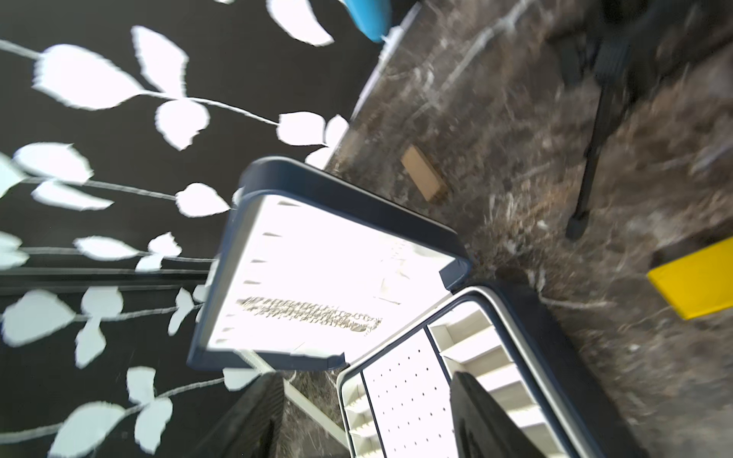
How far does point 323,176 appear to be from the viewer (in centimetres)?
14.3

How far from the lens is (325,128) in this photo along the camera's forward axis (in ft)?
1.574

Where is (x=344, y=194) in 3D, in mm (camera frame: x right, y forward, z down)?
(-11, 146, -22)

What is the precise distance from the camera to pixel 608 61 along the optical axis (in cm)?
12.4

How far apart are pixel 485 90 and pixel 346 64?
0.753 feet

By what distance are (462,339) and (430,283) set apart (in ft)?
0.153

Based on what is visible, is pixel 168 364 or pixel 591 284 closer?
pixel 591 284

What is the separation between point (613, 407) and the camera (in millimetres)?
174

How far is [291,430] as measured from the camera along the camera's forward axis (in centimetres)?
56.0

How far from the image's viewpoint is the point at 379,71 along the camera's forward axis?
412 millimetres

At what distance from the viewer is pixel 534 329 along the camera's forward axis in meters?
0.171

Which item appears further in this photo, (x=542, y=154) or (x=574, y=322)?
(x=542, y=154)

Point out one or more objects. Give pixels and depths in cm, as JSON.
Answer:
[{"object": "small brown block", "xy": [425, 178], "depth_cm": 30.2}]

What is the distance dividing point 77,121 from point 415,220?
1.635 feet

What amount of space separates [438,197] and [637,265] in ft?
0.553

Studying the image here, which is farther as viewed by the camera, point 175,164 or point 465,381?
point 175,164

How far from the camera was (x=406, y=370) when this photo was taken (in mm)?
232

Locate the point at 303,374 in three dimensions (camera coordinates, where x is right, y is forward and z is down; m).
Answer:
(-0.124, 0.534, 0.270)
